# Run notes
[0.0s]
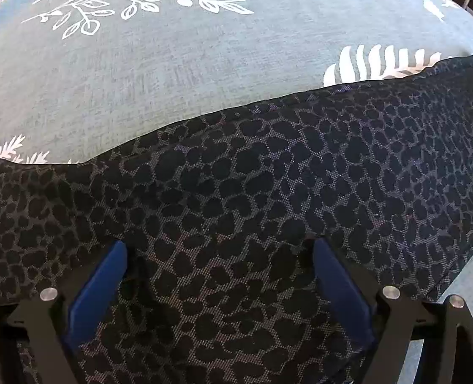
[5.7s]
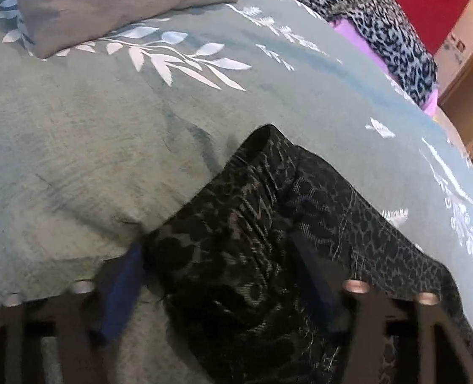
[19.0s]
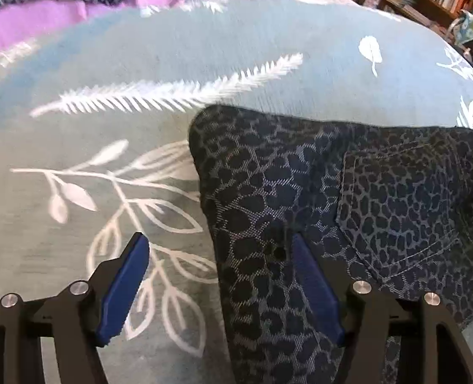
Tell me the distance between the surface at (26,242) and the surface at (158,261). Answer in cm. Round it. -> 11 cm.
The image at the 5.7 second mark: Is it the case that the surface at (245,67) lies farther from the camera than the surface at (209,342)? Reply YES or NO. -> YES.
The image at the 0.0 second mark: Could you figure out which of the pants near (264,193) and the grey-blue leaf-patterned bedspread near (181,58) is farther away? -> The grey-blue leaf-patterned bedspread.
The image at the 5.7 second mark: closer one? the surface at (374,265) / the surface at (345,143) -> The surface at (374,265).
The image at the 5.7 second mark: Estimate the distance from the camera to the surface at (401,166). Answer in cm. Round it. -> 35 cm.
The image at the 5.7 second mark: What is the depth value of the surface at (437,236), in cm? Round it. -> 31 cm.
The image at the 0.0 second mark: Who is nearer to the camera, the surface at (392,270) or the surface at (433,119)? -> The surface at (392,270).
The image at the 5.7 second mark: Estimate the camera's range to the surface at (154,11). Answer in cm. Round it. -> 26 cm.
